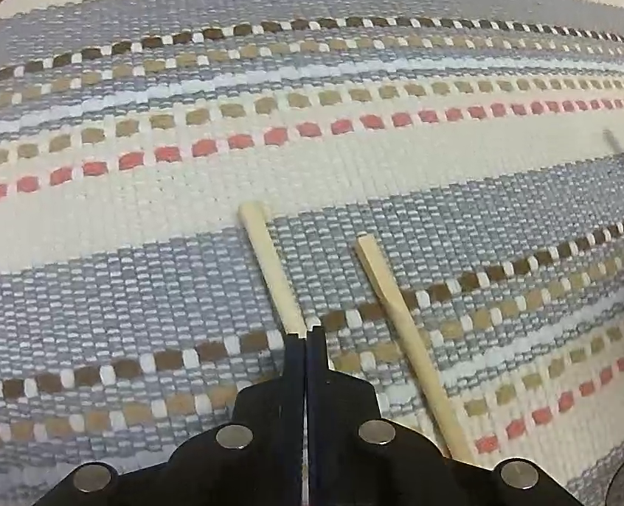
Question: depth check: pixel (88, 311) beyond the striped cloth at (234, 115)?
[1] Yes [2] No
Answer: [2] No

Question: Which object, pixel (314, 37) or pixel (180, 308), has more distance to the camera?
[1] pixel (180, 308) [2] pixel (314, 37)
Answer: [2] pixel (314, 37)

Question: Could you estimate how far pixel (228, 45) is from the camera?
[1] 16.9 centimeters [2] 26.5 centimeters
Answer: [1] 16.9 centimeters

Question: Which of pixel (421, 377) and pixel (330, 172) is at the front, depth-wise?
[1] pixel (421, 377) [2] pixel (330, 172)
Answer: [1] pixel (421, 377)

Question: Pixel (421, 377) is how far from the striped cloth at (234, 115)?
[1] 17.1 centimeters [2] 7.2 centimeters [3] 4.7 centimeters [4] 11.1 centimeters
Answer: [4] 11.1 centimeters

Question: what is distance of pixel (161, 499) to the camera
[1] 6.5 centimeters [2] 14.1 centimeters
Answer: [1] 6.5 centimeters

Question: Quick check: how far is pixel (88, 311) from pixel (330, 172)?
[1] 2.4 centimeters [2] 1.2 centimeters [3] 9.3 centimeters [4] 4.7 centimeters
Answer: [3] 9.3 centimeters

